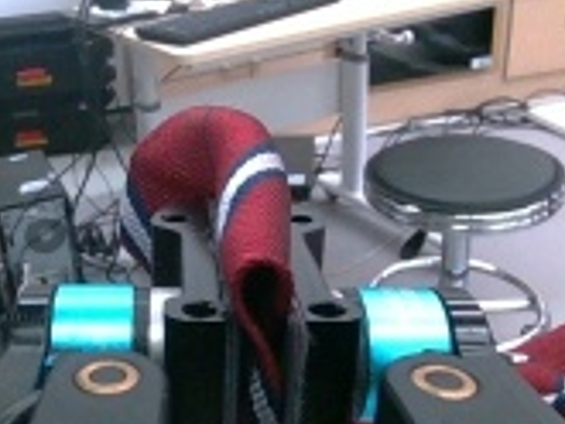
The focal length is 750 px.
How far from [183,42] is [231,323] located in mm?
1225

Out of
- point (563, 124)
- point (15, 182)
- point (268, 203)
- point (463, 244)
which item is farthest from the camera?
point (563, 124)

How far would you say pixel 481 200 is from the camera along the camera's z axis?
1200 millimetres

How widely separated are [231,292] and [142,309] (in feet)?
0.036

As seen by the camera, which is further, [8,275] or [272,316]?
[8,275]

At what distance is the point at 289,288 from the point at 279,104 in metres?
1.818

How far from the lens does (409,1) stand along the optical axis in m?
1.503

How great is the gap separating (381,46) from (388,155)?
1.567 meters

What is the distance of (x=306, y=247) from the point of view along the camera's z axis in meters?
0.105

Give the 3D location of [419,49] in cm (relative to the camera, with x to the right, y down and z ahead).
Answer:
(49.1, -60.1, 288.2)

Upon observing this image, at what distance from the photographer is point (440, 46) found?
9.429 feet

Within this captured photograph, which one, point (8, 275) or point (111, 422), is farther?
point (8, 275)

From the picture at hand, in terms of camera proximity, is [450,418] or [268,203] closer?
[450,418]

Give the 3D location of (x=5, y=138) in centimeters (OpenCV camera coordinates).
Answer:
(-96.6, -25.8, 248.5)

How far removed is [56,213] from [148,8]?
18.04 inches

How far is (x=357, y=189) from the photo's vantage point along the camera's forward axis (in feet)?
6.739

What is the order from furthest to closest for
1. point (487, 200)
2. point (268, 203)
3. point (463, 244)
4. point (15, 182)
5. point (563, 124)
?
1. point (563, 124)
2. point (15, 182)
3. point (463, 244)
4. point (487, 200)
5. point (268, 203)

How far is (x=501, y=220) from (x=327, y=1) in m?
0.579

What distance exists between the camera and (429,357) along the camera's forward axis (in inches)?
3.08

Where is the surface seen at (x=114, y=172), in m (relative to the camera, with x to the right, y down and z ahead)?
(-0.570, -0.133, 2.467)

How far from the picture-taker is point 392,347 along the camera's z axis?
86 mm

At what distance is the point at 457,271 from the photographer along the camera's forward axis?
4.545 feet

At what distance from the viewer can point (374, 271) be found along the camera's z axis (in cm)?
183.4
